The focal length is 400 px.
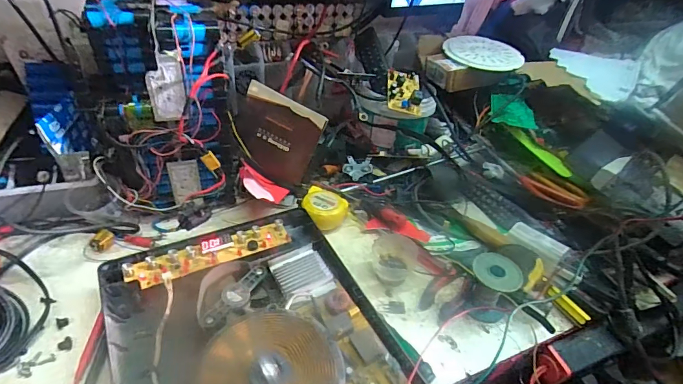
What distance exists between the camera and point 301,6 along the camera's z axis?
0.658 m

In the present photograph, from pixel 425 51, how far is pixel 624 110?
339 mm

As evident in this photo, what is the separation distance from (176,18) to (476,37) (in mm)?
563

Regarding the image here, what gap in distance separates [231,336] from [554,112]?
674 millimetres

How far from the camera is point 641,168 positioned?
0.565m

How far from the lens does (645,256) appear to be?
1.715ft

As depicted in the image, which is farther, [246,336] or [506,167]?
[506,167]

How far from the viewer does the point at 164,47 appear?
445 millimetres

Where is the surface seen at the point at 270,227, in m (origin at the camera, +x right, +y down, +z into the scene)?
(-0.098, 0.050, 0.548)

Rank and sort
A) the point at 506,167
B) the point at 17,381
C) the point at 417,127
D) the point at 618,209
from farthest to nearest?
the point at 417,127 > the point at 506,167 > the point at 618,209 > the point at 17,381

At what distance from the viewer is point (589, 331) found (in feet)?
1.700

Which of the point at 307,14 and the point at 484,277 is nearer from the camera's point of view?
the point at 484,277

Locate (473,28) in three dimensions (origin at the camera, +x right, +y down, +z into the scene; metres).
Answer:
(0.263, -0.325, 0.792)

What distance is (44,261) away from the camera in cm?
52.4

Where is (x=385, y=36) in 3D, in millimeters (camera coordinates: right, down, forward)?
(80, -285, 728)

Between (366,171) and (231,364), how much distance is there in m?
0.366

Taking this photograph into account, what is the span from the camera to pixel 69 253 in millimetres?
543

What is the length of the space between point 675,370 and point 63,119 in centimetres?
103.5

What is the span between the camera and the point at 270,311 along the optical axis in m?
0.439

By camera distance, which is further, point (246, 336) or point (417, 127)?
point (417, 127)

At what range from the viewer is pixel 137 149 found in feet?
1.694

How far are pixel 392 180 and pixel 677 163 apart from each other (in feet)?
1.355

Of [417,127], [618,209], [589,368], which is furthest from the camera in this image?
[417,127]
